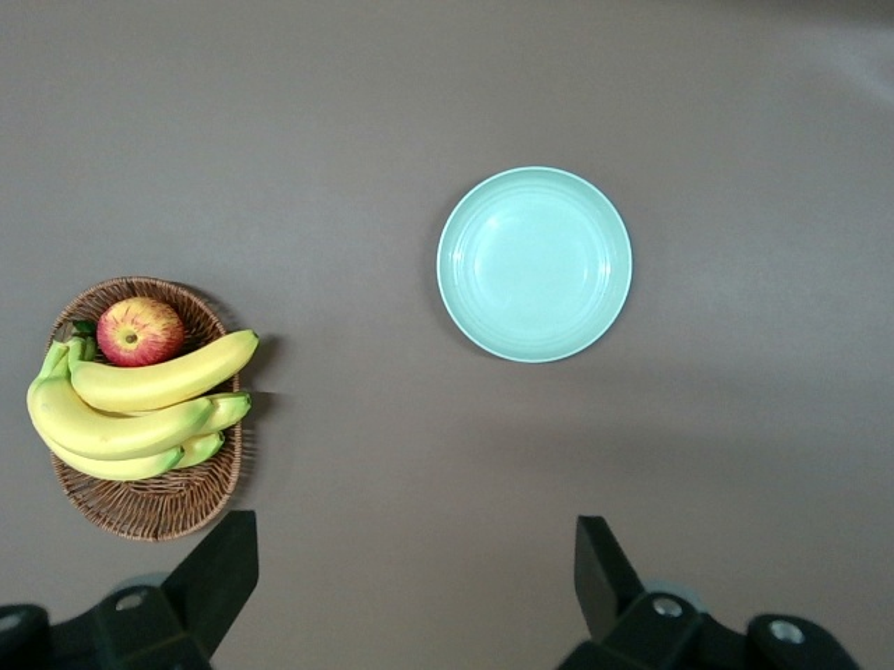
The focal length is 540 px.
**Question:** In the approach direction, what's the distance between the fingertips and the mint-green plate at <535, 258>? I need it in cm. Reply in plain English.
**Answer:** To be level with the mint-green plate at <535, 258>, the gripper must still advance 41.8 centimetres.

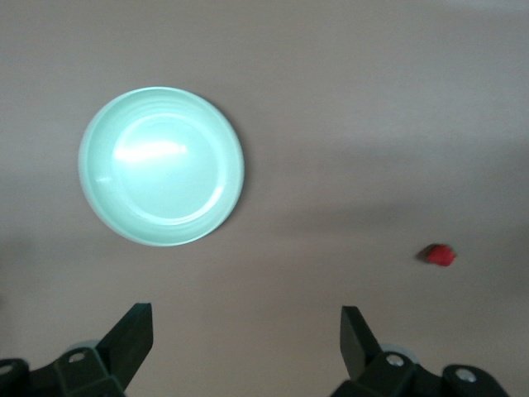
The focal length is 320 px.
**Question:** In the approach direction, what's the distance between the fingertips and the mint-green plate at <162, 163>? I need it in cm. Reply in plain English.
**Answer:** To be level with the mint-green plate at <162, 163>, the gripper must still advance 26.3 centimetres.

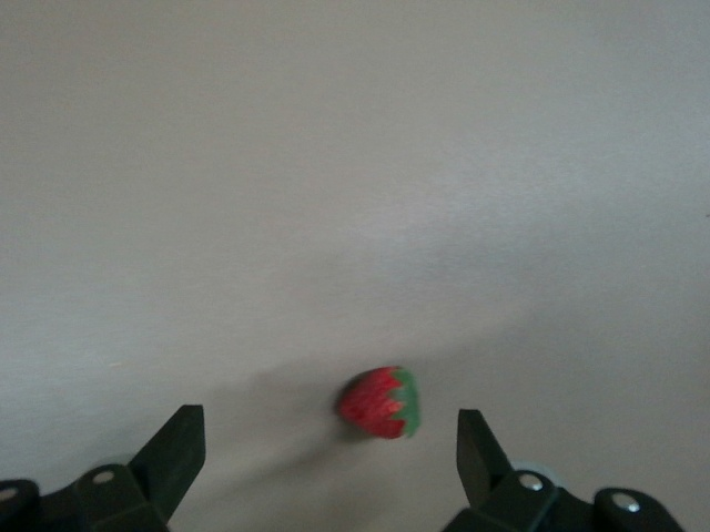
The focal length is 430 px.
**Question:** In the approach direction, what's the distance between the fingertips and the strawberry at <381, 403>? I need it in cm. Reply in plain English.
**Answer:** To be level with the strawberry at <381, 403>, the gripper must still advance 1.9 centimetres.

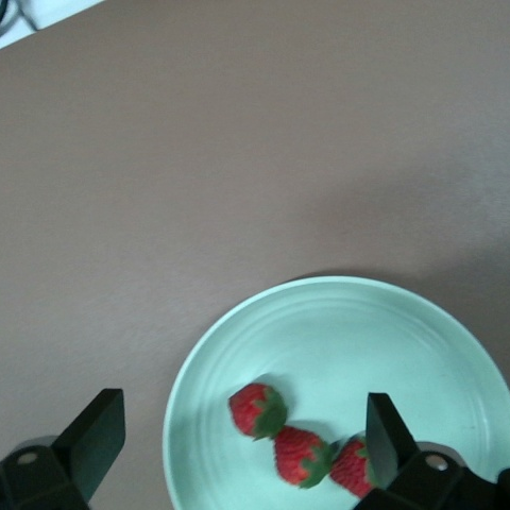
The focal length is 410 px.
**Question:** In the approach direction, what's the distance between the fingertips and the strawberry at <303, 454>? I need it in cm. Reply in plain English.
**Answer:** To be level with the strawberry at <303, 454>, the gripper must still advance 6.0 centimetres.

